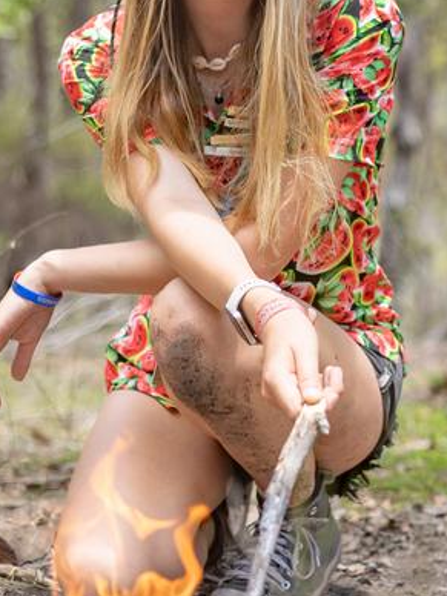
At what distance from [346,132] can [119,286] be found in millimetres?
597

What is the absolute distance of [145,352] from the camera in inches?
122

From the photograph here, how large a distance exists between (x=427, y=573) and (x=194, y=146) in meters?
1.31

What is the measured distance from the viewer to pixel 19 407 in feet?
19.2

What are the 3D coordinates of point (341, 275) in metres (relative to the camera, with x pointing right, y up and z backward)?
(0.27, 0.05, -3.00)

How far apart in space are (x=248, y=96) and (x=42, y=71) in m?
9.16

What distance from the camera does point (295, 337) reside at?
2289mm

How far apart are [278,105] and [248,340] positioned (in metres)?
0.51

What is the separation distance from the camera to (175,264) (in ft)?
8.76

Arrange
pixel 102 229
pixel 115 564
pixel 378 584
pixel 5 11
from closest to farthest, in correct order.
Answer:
1. pixel 115 564
2. pixel 378 584
3. pixel 5 11
4. pixel 102 229

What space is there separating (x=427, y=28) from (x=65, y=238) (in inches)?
350

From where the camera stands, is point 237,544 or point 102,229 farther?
point 102,229

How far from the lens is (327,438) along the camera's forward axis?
2.91m

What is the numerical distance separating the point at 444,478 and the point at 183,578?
1.85 m

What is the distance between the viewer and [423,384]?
7.20 m

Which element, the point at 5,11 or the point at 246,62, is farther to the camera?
the point at 5,11

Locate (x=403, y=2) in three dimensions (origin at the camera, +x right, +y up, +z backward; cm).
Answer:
(205, 336, -1468)

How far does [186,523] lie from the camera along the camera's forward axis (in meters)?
2.86

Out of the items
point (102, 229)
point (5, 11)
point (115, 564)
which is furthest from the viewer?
point (102, 229)

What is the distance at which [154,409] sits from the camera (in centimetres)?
300

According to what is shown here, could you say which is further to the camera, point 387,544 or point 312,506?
point 387,544

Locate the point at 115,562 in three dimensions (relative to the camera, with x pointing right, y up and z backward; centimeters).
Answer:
(-22, -53, -266)

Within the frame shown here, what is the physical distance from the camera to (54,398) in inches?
232
